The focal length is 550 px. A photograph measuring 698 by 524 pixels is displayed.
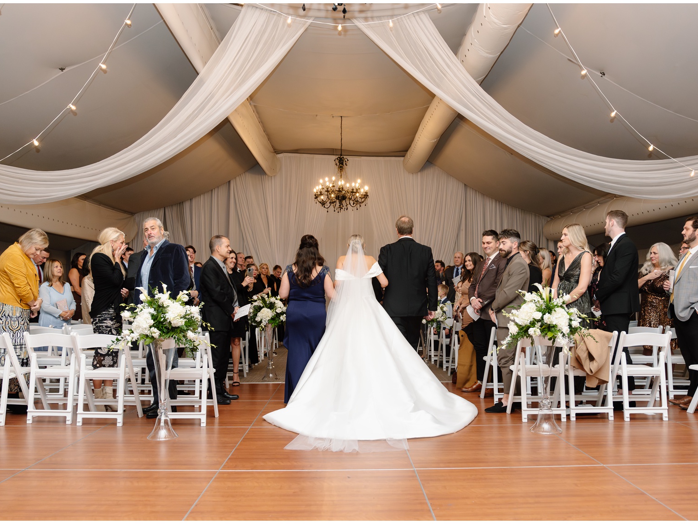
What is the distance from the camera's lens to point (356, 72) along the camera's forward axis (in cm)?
821

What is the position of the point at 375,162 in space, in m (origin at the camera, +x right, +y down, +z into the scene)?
(0.67, -2.47, 13.63)

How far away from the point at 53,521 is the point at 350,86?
762cm

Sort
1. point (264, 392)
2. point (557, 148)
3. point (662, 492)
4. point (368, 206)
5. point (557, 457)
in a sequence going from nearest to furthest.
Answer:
point (662, 492)
point (557, 457)
point (557, 148)
point (264, 392)
point (368, 206)

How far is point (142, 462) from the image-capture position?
10.8 feet

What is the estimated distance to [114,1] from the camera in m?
5.00

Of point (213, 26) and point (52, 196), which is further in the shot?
point (213, 26)

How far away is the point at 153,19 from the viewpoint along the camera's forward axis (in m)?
6.41

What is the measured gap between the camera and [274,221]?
13.3m

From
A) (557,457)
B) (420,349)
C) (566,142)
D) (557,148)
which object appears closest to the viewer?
(557,457)

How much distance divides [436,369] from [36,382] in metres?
5.12

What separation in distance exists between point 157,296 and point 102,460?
1104 millimetres

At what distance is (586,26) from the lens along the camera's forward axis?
5982mm

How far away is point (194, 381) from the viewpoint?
216 inches

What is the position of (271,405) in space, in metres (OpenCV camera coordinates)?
(-0.72, 1.34, 5.14)

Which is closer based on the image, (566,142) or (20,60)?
(20,60)

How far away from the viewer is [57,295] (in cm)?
640

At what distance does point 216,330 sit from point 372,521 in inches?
133

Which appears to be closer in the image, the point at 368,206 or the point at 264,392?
the point at 264,392

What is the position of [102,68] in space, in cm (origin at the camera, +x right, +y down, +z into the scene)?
(-215, -169, 486)

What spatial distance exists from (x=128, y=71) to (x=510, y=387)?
6006mm

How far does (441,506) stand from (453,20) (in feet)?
19.4

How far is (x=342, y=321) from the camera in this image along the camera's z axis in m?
4.60
